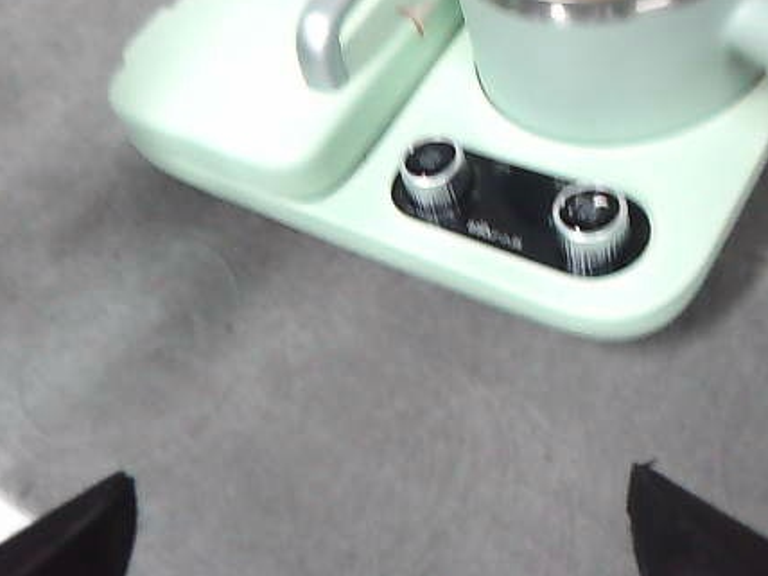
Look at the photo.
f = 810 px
With respect to the fingers, the knob at (591, 214) is located on the right.
To line up with the mint-green cooking appliance at (304, 85), the gripper must shift left.
Projected onto the approach axis, the distance from the fingertips to the knob at (591, 214) comes to 248 millimeters.
The approach-axis offset between the TCP and the mint-green cooking appliance at (304, 85) is 344 millimeters.
Seen from the hand camera, aiming at the mint-green cooking appliance at (304, 85) calls for a shift up.
